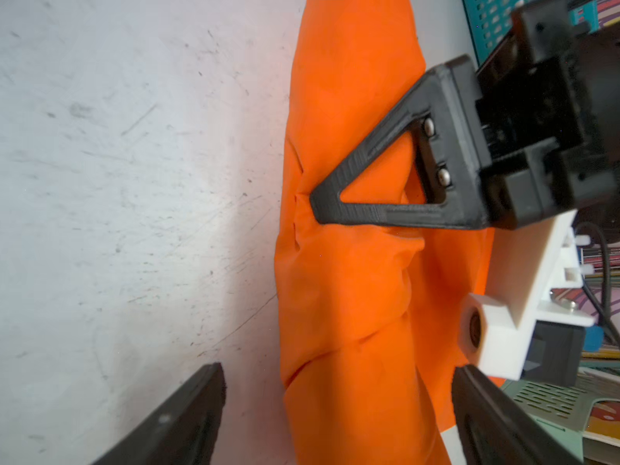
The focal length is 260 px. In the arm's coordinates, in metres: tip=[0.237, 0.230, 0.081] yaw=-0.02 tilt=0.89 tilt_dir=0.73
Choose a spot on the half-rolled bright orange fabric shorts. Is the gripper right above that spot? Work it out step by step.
Half-rolled bright orange fabric shorts: pixel (347, 307)
Going straight down, the gripper lands at: (281, 346)
Offset right in the picture: about 0.015 m
Offset up in the picture: about 0.021 m
Picture right, in the arm's axes = (cos(yaw), sin(yaw)) = (cos(-0.02), sin(-0.02)) = (1.000, -0.020)
Picture up, in the arm's axes = (-sin(yaw), cos(yaw)) = (0.020, 1.000)
Move = offset right * picture right + offset up * picture up = 0.015 * (1.000, -0.020) + 0.021 * (0.020, 1.000) = (0.015, 0.021) m
Target = tip + move = (0.237, 0.230) + (0.015, 0.021) = (0.252, 0.251) m
Length of the move = sqrt(0.015^2 + 0.021^2) = 0.026 m
Lined up (within 0.02 m)? 0.026 >= 0.02, so no
